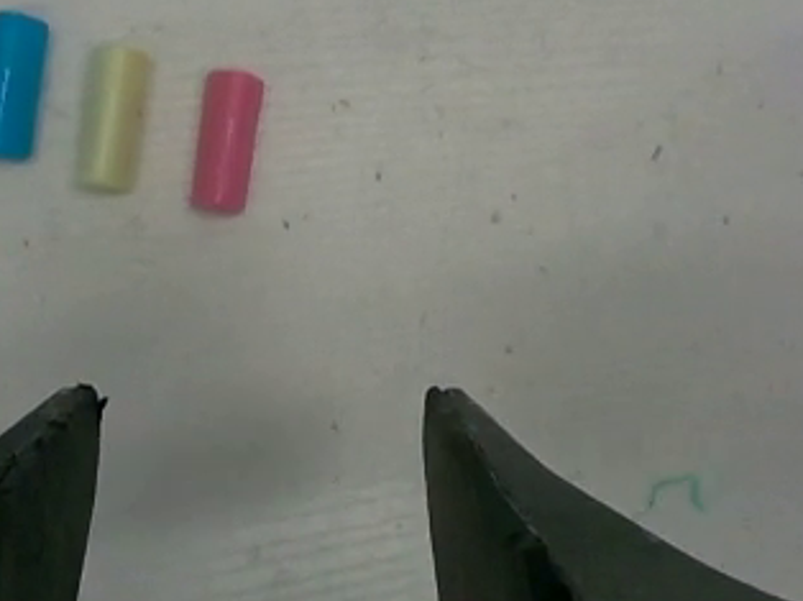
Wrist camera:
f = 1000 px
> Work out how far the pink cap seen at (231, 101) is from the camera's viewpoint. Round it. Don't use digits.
Twenty-two centimetres.
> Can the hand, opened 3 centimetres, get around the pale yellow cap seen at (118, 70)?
Yes.
